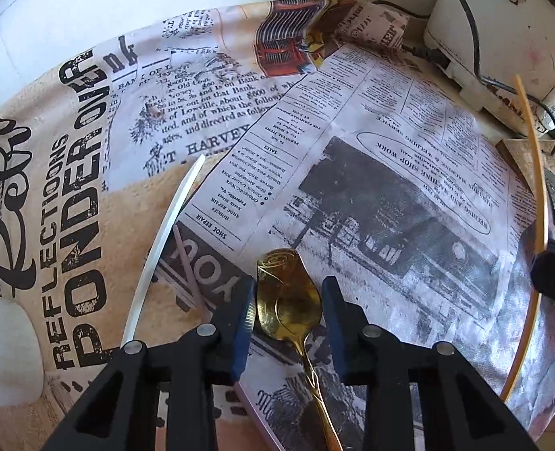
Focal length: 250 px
Input: Say the depth of the surface at (423, 34).
Output: The estimated depth of the surface at (423, 34) from the camera is 22.9 cm.
Input: Of the gold spoon at pixel (290, 305) and the newspaper-print cloth at pixel (391, 212), which one is farther from the camera?
Output: Ranking the newspaper-print cloth at pixel (391, 212) and the gold spoon at pixel (290, 305) by depth, the farther comes out as the newspaper-print cloth.
Input: Which lies at a shorter distance from the camera: the surface at (458, 156) or the surface at (475, 316)?
Output: Between the surface at (458, 156) and the surface at (475, 316), the one closer to the camera is the surface at (475, 316).
Input: From the camera's viewpoint, is the surface at (177, 102) closer in than the pale purple stick at pixel (191, 278)?
Output: No.
